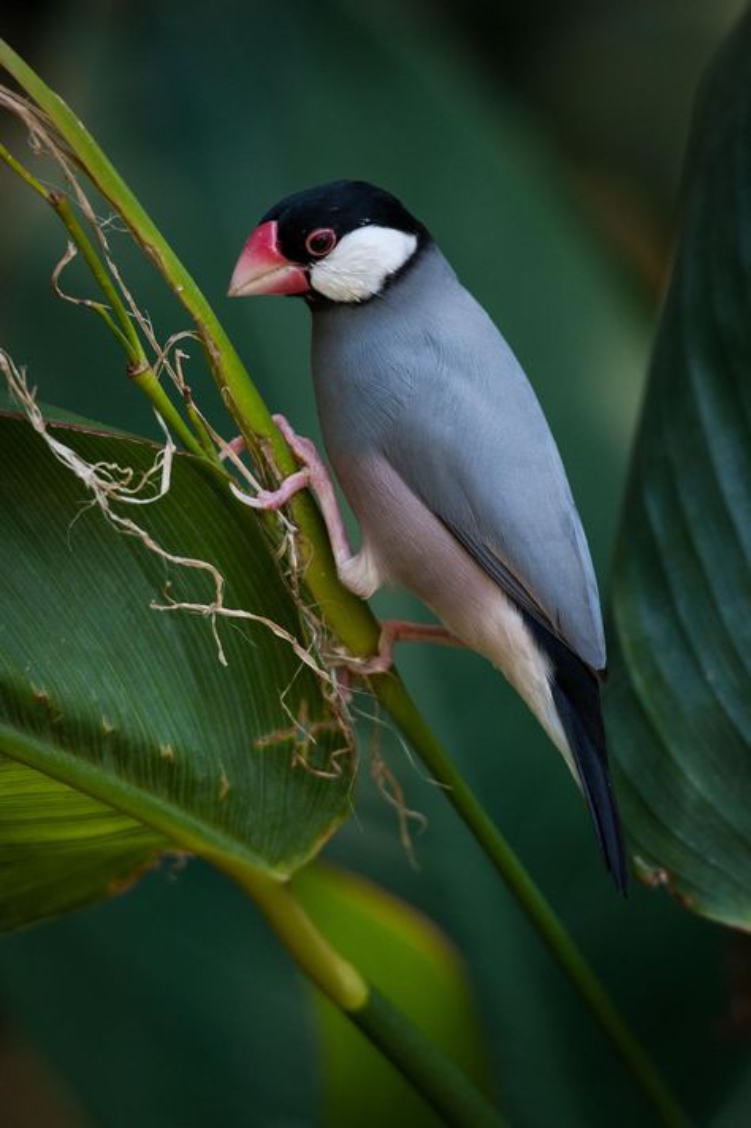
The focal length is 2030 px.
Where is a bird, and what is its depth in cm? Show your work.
Location: (438, 464)
Edges: (304, 192), (621, 889)
Apparent size = √((621 − 304)² + (889 − 192)²) = 766 px
Real size ≈ 14.0 cm
Distance from the camera = focal length × real size / apparent size = 2030 × 14.0 / 766 = 37.1 cm
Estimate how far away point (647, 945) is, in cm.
48.0
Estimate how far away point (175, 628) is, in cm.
34.4
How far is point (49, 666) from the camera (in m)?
0.337
